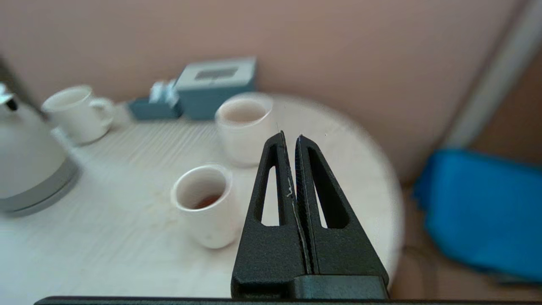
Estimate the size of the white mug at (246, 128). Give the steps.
Real size ≈ 13.4 cm
Endpoints: (241, 93), (253, 165)
Apparent size = √((253 − 241)² + (165 − 93)²) = 73 px
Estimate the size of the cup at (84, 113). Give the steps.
Real size ≈ 12.9 cm
Endpoints: (62, 90), (104, 134)
Apparent size = √((104 − 62)² + (134 − 90)²) = 61 px
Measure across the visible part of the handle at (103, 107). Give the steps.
Real size ≈ 6.0 cm
Endpoints: (97, 97), (112, 121)
Apparent size = √((112 − 97)² + (121 − 97)²) = 28 px
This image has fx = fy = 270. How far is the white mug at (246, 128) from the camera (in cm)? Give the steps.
Depth = focal length × real size ÷ apparent size = 270 × 13.4 ÷ 73 = 49.6 cm
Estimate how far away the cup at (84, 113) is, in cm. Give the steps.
Depth = focal length × real size ÷ apparent size = 270 × 12.9 ÷ 61 = 57.1 cm
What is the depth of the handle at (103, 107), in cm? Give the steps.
Depth = focal length × real size ÷ apparent size = 270 × 6.0 ÷ 28 = 57.9 cm
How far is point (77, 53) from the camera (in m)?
0.69
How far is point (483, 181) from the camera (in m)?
0.63
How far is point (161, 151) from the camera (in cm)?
56.1
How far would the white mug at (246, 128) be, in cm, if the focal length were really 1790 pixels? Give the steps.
Depth = focal length × real size ÷ apparent size = 1790 × 13.4 ÷ 73 = 328.6 cm
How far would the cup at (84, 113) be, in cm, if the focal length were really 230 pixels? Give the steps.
Depth = focal length × real size ÷ apparent size = 230 × 12.9 ÷ 61 = 48.6 cm
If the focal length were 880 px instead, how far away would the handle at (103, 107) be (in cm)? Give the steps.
Depth = focal length × real size ÷ apparent size = 880 × 6.0 ÷ 28 = 188.6 cm
